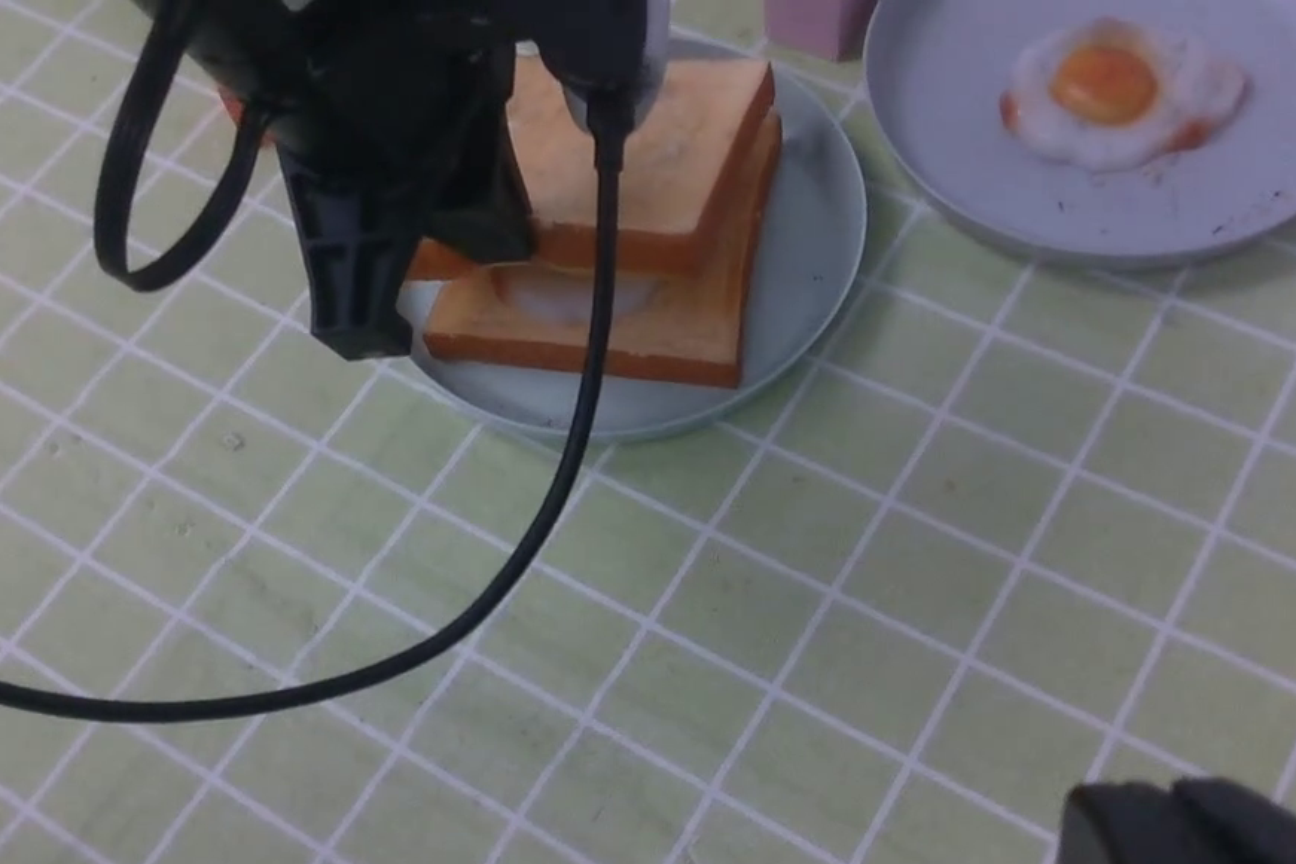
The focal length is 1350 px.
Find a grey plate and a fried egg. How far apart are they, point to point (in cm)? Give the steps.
Grey plate: at (1174, 213), depth ~ 49.4 cm
Fried egg: at (1121, 98), depth ~ 51.2 cm
Difference in the image plane ~ 4.9 cm
Depth difference = 51.2 - 49.4 = 1.8 cm
Straight-line distance = sqrt(difference in the image plane**2 + depth difference**2) = sqrt(4.9**2 + 1.8**2) = 5.2 cm
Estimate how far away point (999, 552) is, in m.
0.447
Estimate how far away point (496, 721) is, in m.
0.442
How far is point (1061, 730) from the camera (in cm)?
41.8
